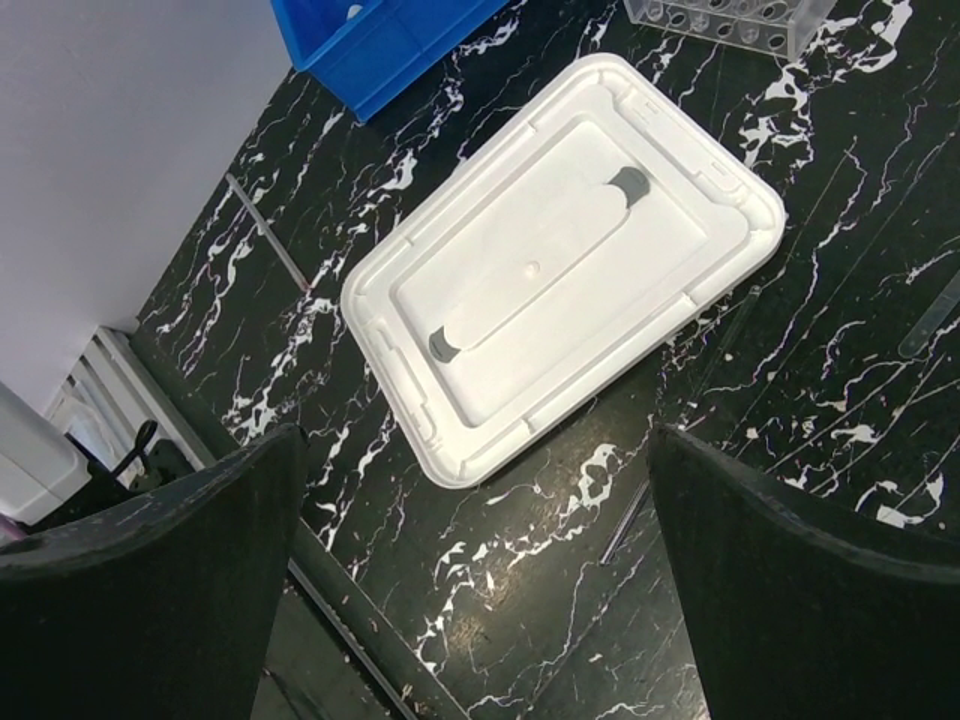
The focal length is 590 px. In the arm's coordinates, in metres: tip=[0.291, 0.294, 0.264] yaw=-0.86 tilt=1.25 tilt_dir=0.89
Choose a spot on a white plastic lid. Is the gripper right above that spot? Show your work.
White plastic lid: pixel (602, 221)
Going straight down, the gripper lands at: (673, 514)
Gap right in the image: about -0.024 m
Gap up in the image: about 0.204 m
Image right, in the arm's axes = (cos(yaw), sin(yaw)) = (cos(-0.86), sin(-0.86)) = (0.652, -0.758)
Image up, in the arm's axes = (-sin(yaw), cos(yaw)) = (0.758, 0.652)
Move = gap right * image right + gap up * image up = -0.024 * (0.652, -0.758) + 0.204 * (0.758, 0.652) = (0.139, 0.151) m
Target = tip + move = (0.291, 0.294) + (0.139, 0.151) = (0.430, 0.445) m
Length of the move = sqrt(0.139^2 + 0.151^2) = 0.205 m
Lined up (within 0.02 m)? 0.205 >= 0.02, so no
